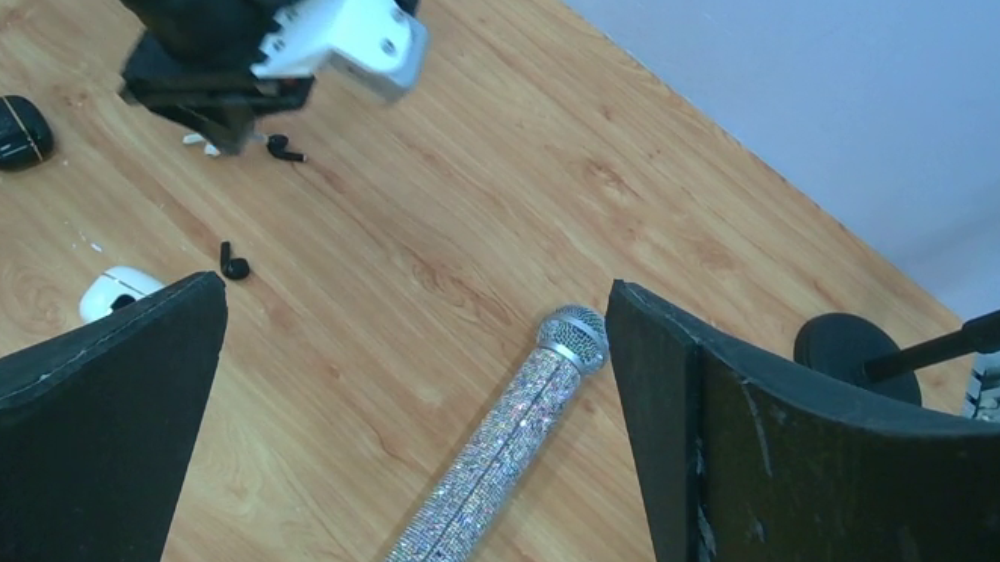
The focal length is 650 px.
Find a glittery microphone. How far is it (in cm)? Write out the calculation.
Position in the image: (452, 520)
Opposite edges: (472, 436), (523, 471)
Size in the image = √((523 - 472)² + (471 - 436)²) = 62 px
Real size ≈ 3.7 cm
Distance = focal length · real size / size in the image = 650 · 3.7 / 62 = 38.8 cm
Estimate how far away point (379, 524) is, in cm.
38.9
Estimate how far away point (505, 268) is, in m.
0.499
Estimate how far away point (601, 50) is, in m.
0.652
